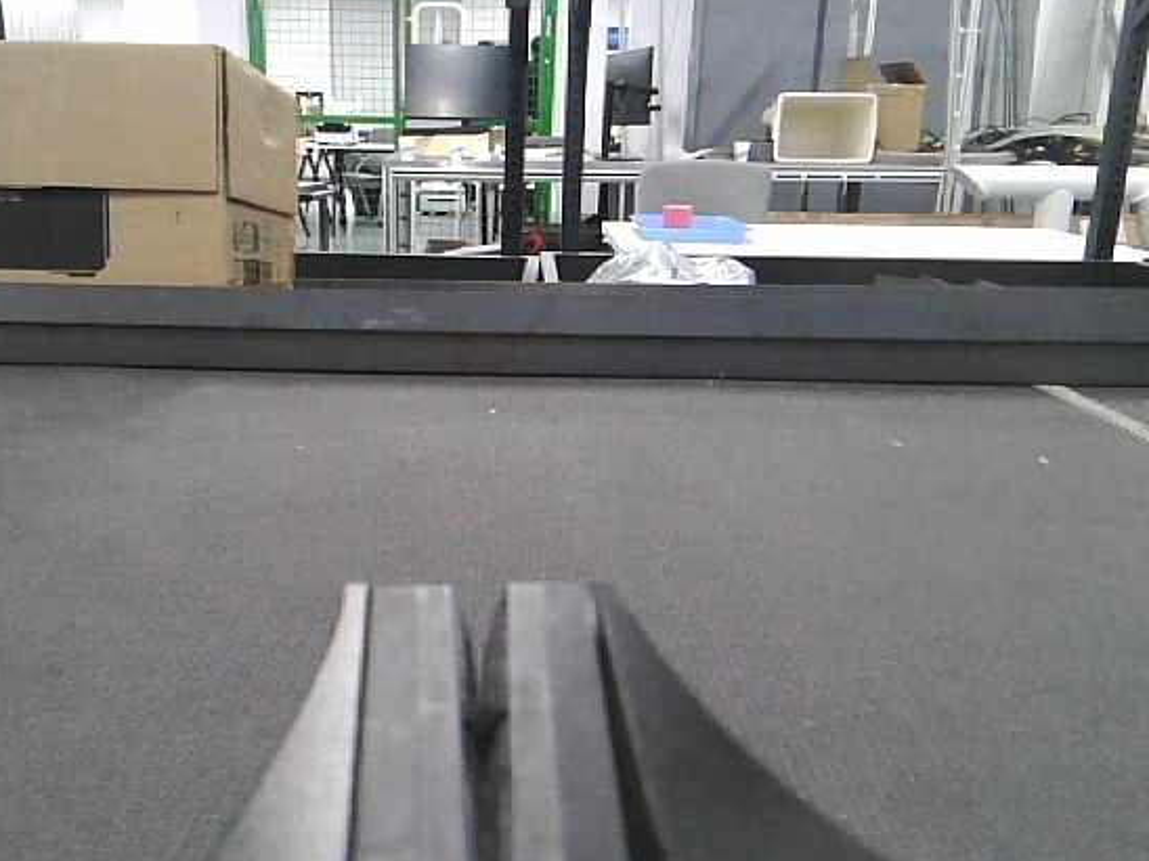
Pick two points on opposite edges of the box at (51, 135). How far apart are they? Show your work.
Real size ≈ 21.4 cm
Endpoints: (49, 277), (53, 45)
Apparent size = √((53 - 49)² + (277 - 45)²) = 232 px
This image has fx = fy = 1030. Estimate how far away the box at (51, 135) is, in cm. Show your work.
Distance from the camera = focal length × real size / apparent size = 1030 × 21.4 / 232 = 95.0 cm
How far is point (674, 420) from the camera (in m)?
0.806
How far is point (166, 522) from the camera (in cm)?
61.8
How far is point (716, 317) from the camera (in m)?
0.934
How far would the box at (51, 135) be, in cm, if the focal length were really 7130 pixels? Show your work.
Distance from the camera = focal length × real size / apparent size = 7130 × 21.4 / 232 = 657.7 cm
